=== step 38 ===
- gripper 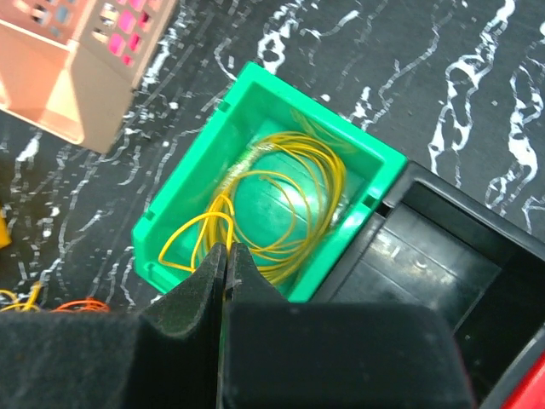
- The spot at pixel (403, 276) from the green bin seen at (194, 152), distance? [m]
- About 0.187m, straight-line.
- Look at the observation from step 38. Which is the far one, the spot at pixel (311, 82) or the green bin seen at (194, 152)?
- The spot at pixel (311, 82) is further away.
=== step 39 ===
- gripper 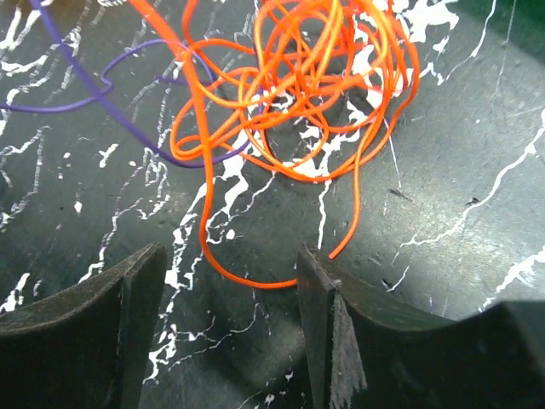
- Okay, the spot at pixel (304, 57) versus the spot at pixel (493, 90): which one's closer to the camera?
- The spot at pixel (493, 90), by the look of it.
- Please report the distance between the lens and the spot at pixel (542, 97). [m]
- That's 0.145m.
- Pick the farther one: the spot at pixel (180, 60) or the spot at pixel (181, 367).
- My answer is the spot at pixel (180, 60).
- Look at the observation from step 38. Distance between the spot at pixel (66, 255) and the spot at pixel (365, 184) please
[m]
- I'd say 0.277m.
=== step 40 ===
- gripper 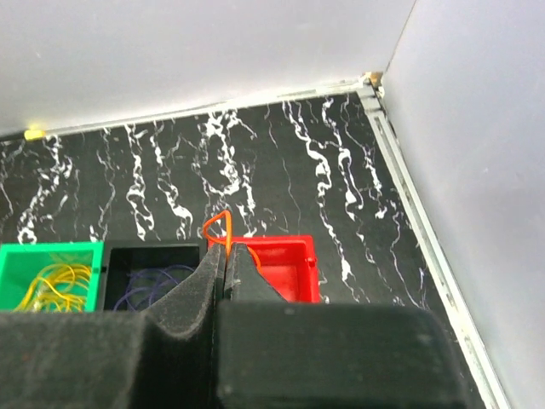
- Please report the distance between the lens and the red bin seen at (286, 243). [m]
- It's about 0.427m away.
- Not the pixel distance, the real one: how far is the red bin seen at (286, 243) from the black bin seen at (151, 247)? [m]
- 0.156m or so.
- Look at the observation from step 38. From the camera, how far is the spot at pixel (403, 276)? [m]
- About 0.296m.
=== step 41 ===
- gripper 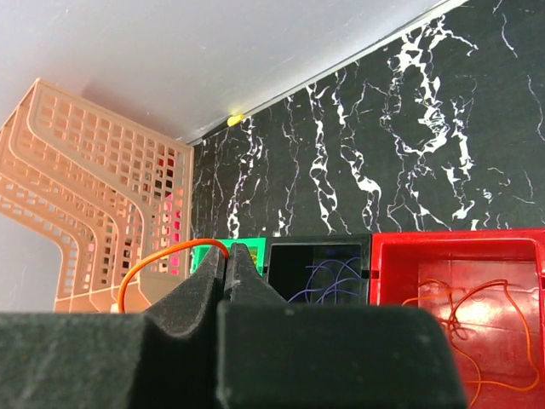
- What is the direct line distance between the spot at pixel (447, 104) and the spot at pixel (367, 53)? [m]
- Somewhere around 0.137m.
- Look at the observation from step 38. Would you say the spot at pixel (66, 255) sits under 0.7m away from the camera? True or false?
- true
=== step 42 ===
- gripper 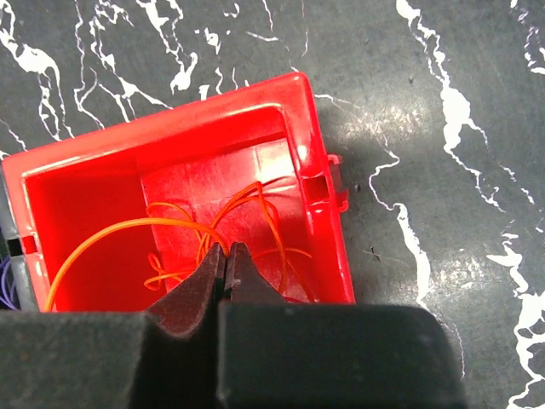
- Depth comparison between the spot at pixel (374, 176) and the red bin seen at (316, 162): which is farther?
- The spot at pixel (374, 176) is deeper.
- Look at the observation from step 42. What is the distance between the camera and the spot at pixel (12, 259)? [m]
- It's 0.140m away.
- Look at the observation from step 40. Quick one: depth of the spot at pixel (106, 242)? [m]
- Roughly 0.412m from the viewpoint.
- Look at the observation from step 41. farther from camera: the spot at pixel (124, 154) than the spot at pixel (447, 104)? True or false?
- true
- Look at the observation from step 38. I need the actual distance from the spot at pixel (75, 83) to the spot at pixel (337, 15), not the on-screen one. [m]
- About 0.223m apart.
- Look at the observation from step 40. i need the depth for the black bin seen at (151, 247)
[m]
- I'd estimate 0.416m.
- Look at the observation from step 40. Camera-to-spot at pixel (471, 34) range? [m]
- It's roughly 0.443m from the lens.
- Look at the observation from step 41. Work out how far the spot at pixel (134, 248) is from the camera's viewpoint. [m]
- Somewhere near 0.621m.
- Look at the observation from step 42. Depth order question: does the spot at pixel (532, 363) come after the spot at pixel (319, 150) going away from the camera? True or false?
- true
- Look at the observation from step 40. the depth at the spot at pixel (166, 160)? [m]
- It's 0.562m away.
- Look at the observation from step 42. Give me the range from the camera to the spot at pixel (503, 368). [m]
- Roughly 0.182m.
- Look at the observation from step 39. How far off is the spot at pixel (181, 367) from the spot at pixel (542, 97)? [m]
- approx 0.187m
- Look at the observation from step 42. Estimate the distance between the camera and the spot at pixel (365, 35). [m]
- I'd estimate 0.177m.
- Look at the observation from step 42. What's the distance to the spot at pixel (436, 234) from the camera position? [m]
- Maybe 0.181m.
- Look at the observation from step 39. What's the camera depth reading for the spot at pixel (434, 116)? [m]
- About 0.155m from the camera.
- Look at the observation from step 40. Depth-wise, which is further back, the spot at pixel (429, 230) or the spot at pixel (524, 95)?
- The spot at pixel (429, 230) lies farther out.
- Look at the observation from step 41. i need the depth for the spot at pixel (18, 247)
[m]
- Around 0.831m.
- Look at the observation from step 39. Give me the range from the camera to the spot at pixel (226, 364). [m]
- The spot at pixel (226, 364) sits about 0.163m away.
